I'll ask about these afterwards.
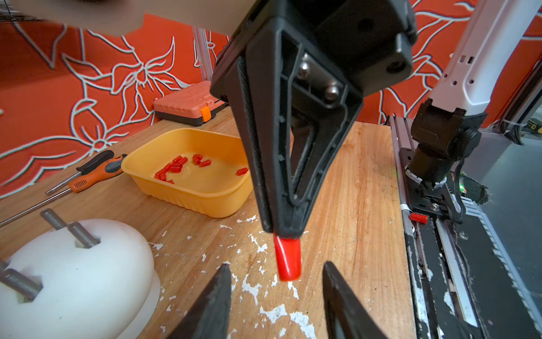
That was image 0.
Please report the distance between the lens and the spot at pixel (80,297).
0.151 metres

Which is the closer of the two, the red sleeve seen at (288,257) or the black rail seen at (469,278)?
The red sleeve

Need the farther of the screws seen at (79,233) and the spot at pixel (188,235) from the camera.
The spot at pixel (188,235)

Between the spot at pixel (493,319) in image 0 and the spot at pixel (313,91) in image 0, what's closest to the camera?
The spot at pixel (313,91) in image 0

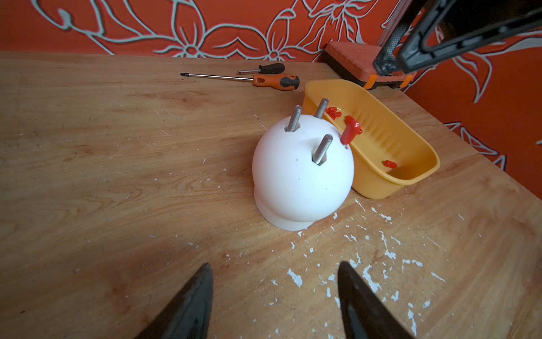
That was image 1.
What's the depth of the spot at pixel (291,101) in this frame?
0.435 metres

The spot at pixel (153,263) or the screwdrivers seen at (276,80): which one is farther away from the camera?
The screwdrivers seen at (276,80)

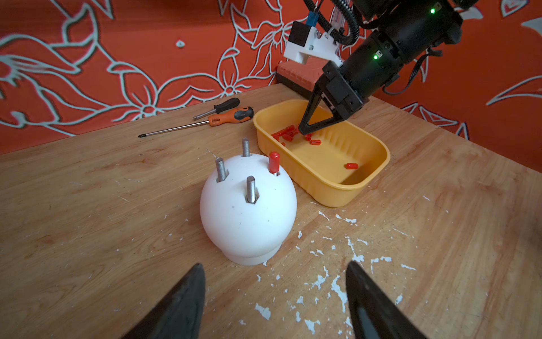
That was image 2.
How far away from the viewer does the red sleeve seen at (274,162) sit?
0.200 metres

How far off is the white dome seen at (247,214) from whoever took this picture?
0.184 metres

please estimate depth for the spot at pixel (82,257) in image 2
0.241 metres

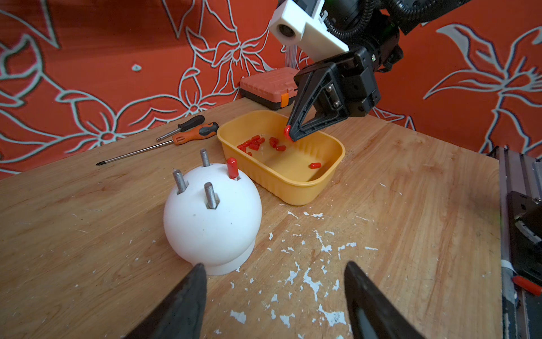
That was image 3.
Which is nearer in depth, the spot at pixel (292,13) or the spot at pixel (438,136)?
The spot at pixel (292,13)

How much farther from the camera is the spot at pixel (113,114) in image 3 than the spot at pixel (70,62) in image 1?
0.128 metres

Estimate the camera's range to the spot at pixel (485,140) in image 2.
0.532 metres

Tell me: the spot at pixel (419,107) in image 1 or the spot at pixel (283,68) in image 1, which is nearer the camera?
The spot at pixel (283,68) in image 1

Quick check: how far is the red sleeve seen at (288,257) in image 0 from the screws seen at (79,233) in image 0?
0.191 metres

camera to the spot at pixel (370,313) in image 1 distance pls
0.064 metres

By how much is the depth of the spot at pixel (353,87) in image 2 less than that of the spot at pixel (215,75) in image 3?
0.363 metres

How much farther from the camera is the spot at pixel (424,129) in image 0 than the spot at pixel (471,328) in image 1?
0.107 metres

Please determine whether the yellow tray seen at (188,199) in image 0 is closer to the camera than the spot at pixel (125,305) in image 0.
No

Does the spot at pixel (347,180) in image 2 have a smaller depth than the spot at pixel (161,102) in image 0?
Yes

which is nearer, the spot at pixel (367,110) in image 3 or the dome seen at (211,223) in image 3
The dome seen at (211,223) in image 3

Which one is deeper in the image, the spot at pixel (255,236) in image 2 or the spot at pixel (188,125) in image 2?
The spot at pixel (188,125) in image 2

